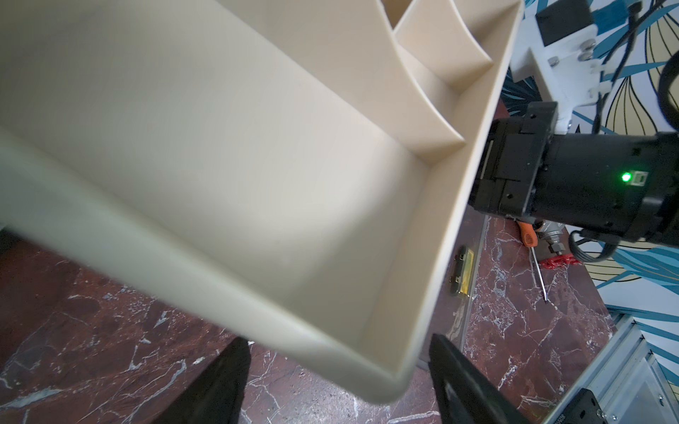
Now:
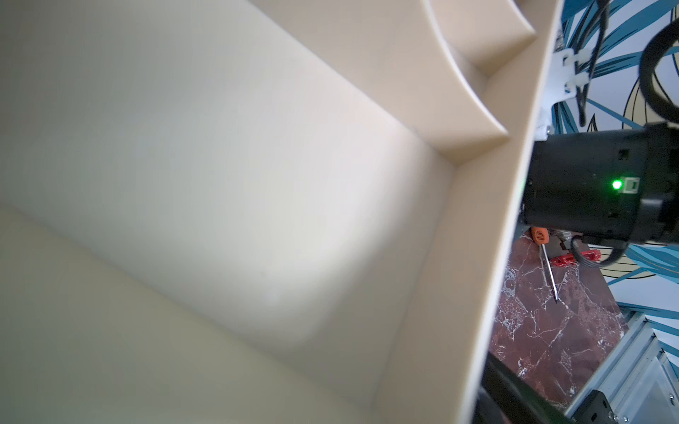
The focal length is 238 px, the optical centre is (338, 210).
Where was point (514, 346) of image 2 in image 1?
[505, 344]
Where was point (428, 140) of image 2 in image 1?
[407, 145]
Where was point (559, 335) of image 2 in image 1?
[549, 334]
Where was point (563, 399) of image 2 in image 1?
[552, 396]
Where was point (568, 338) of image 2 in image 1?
[558, 338]
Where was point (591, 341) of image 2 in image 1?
[580, 341]
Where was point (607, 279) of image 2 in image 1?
[595, 282]
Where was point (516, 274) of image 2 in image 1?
[506, 276]
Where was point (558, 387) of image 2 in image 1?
[548, 385]
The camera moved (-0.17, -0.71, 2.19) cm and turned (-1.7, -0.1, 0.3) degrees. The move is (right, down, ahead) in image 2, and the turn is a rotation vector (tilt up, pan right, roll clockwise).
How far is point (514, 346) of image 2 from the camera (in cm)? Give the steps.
Same point in image 1: (505, 344)
Lens distortion: small, but non-square pixels can throw off triangulation
Depth ≈ 37.0 cm
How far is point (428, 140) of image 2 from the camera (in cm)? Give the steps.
Same point in image 1: (407, 145)
Lens distortion: small
Without the rotation = (407, 145) rotated by (1.7, 0.1, -0.3) degrees = (408, 137)
Shift in x = 408 - 428 = -20 px
Pixels from centre = 408 - 338 = 70 px
Depth = (focal length × move right - pixels from centre × move ahead) / shift = (238 × (-0.17) - 70 × 2.19) / (-20) = (-40.46 - 153.3) / (-20) = -193.76 / (-20) = 9.7 cm
